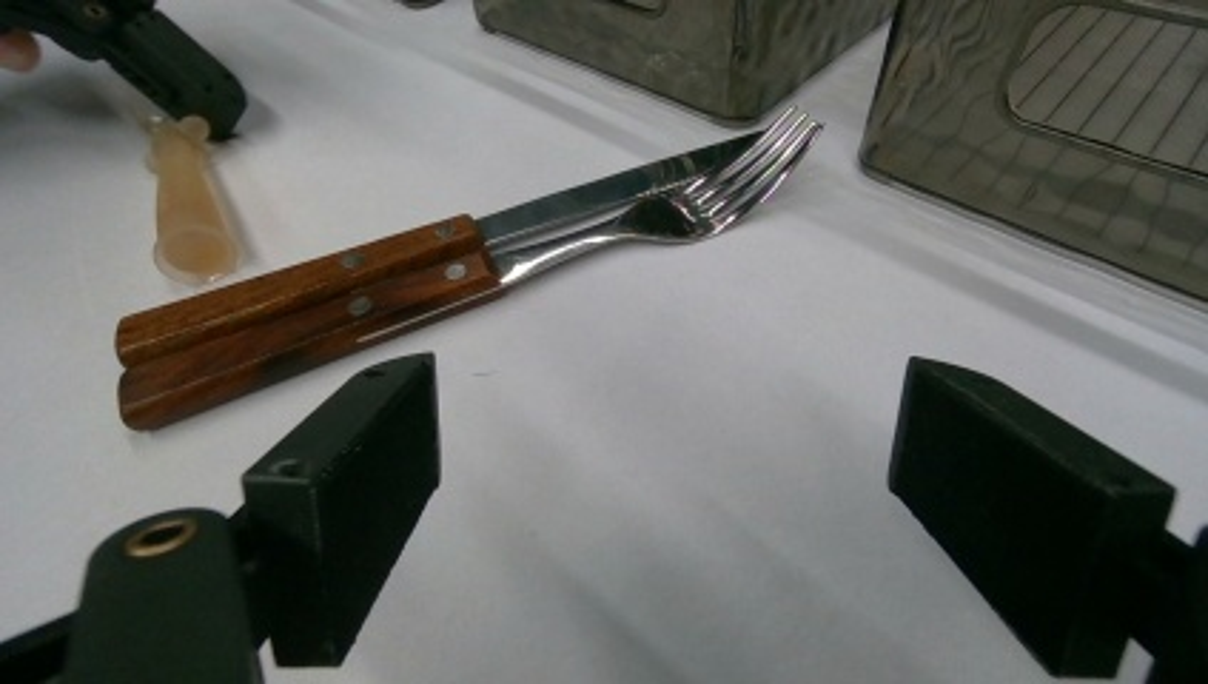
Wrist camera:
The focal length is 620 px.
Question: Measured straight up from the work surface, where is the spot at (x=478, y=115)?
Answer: It's 0.0 inches up.

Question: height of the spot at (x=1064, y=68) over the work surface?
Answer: Its height is 0.8 inches.

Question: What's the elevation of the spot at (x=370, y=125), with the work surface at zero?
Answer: It's 0.0 inches up.

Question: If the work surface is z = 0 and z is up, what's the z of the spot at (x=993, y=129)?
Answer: Its height is 1.0 inches.

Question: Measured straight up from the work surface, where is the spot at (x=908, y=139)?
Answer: Its height is 0.6 inches.

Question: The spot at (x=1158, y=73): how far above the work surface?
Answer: It's 0.7 inches up.

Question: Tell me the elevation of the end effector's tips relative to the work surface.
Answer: The drop is 1.3 inches.

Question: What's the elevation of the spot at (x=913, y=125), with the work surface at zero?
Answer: It's 0.8 inches up.

